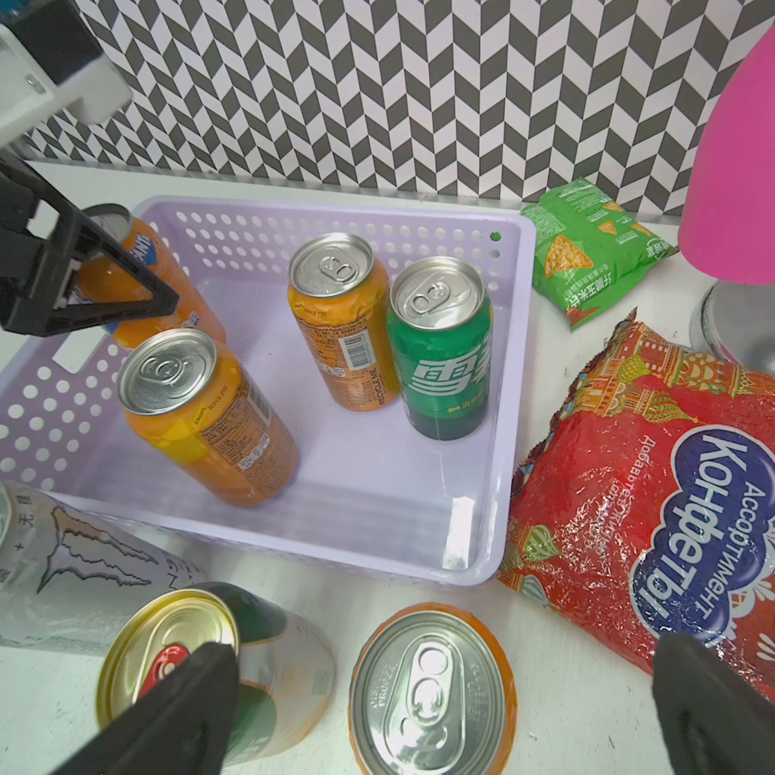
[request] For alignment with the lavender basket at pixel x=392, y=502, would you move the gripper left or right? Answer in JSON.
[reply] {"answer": "left"}
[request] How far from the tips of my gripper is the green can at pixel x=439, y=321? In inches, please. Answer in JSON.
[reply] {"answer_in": 6.8}
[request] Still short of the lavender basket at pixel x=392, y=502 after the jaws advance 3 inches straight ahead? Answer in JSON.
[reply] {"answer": true}
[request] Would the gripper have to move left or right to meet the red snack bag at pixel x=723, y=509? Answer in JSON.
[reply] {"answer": "right"}
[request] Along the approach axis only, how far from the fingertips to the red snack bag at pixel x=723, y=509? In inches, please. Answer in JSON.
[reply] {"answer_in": 5.3}
